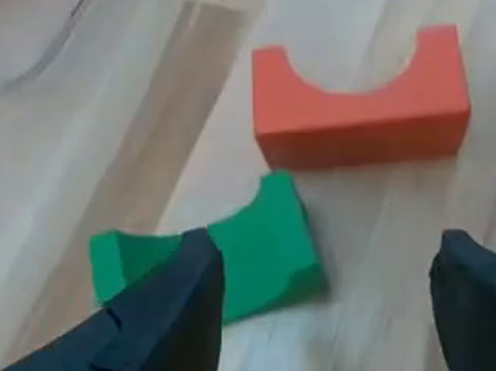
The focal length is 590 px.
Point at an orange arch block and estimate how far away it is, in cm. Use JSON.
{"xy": [396, 124], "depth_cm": 16.4}
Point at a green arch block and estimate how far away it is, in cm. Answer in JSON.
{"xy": [275, 275], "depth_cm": 16.7}
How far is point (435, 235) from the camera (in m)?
0.177
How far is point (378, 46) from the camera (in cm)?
20.5
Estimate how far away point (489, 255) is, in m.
0.092
